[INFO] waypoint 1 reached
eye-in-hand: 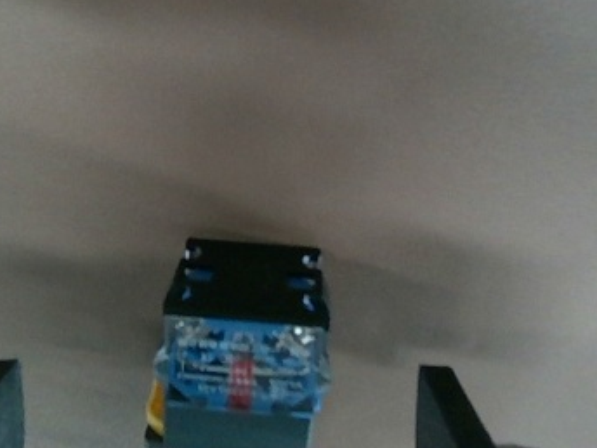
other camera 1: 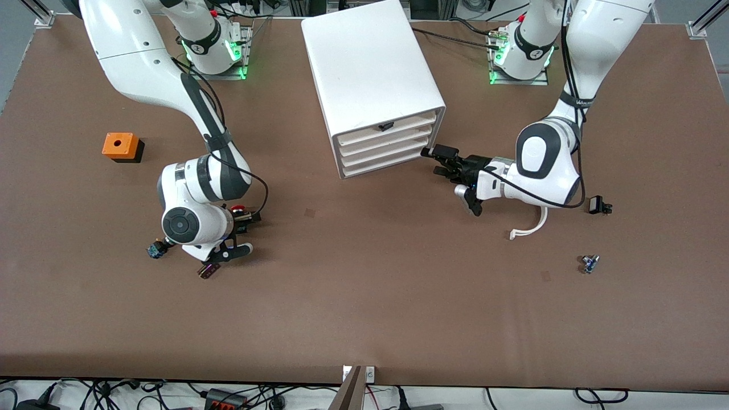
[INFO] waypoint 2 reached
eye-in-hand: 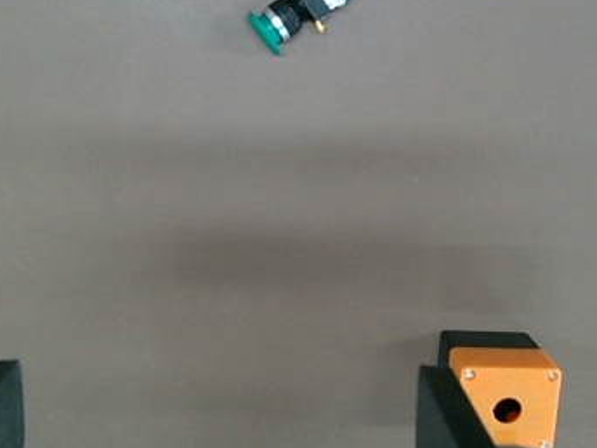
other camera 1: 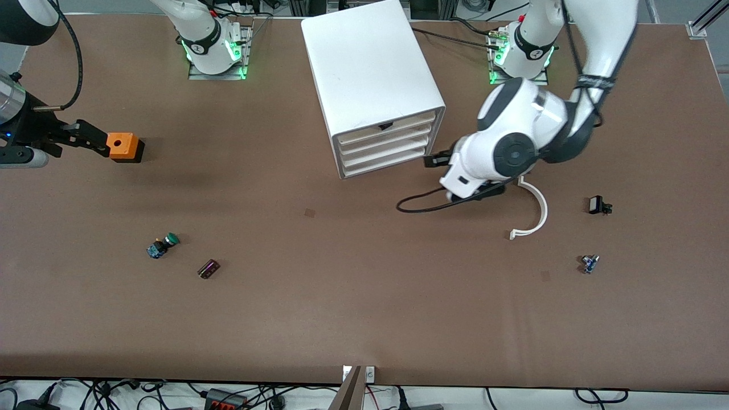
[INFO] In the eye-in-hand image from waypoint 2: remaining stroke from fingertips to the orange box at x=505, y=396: 32.5cm
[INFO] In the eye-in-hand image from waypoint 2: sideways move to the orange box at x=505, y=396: Right: 19.4cm
